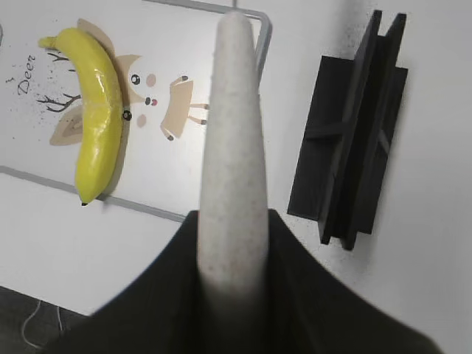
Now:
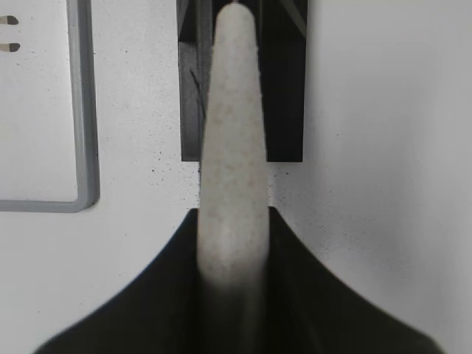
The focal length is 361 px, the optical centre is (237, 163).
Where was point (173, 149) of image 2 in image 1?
[282, 204]
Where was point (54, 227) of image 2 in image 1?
hidden
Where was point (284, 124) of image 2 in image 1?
[363, 205]
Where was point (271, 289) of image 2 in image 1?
on the gripper
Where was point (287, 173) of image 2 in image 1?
[358, 240]
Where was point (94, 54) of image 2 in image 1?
hidden
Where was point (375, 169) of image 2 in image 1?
[423, 253]
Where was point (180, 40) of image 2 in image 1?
[305, 138]
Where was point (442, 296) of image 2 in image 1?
out of view
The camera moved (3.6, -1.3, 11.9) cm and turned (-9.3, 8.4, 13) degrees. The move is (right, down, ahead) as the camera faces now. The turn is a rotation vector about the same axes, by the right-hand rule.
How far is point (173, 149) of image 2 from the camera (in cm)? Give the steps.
Match in image 1: (282, 204)
Lens distortion: small
Without the rotation = (282, 204) rotated by (9.3, -8.4, -13) degrees = (230, 140)
Parallax in x = 230 - 173 = 57 px
Pixels from centre = 230 - 237 = -7 px
Depth = (focal length * move right - pixels from centre * move ahead) / parallax = (361 * 3.6 - (-7) * 11.9) / 57 = (1299.6 - (-83.3)) / 57 = 1382.9 / 57 = 24.3 cm
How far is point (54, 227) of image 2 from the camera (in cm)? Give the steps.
Match in image 1: hidden, so can't triangulate
Estimated depth ~ 24.8 cm
